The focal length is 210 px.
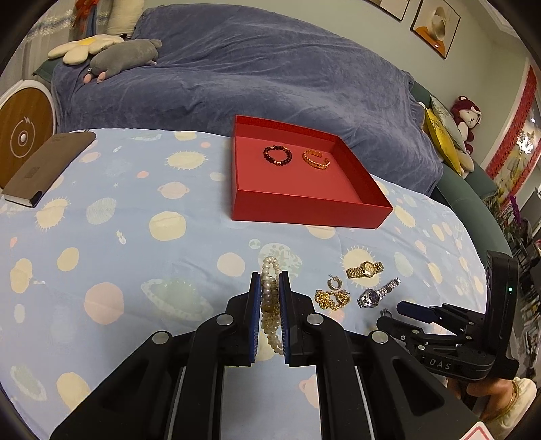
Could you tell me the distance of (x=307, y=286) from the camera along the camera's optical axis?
223 mm

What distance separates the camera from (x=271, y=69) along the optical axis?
0.886 m

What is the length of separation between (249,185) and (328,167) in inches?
7.84

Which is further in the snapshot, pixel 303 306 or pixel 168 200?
pixel 168 200

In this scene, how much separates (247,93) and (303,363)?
2.808ft

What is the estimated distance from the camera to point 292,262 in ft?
0.781

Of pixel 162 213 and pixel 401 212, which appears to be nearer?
pixel 162 213

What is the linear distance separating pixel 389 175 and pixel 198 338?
43.22 inches

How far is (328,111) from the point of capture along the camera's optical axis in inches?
30.79

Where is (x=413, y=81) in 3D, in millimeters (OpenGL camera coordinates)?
(1153, 1191, -1096)

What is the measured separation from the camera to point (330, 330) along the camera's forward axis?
0.070m

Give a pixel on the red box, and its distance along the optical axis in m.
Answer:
(304, 211), 0.262 m

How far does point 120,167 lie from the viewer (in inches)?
10.20

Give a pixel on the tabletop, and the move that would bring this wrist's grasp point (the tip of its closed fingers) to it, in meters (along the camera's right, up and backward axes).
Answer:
[101,237], offset (-0.195, 0.024, -0.051)

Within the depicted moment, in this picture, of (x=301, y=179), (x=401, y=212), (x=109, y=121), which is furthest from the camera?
(x=109, y=121)

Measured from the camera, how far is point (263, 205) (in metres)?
0.244

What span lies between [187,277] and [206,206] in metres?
0.101

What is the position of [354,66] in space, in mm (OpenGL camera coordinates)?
(534, 1044, -980)

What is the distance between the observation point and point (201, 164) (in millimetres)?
313
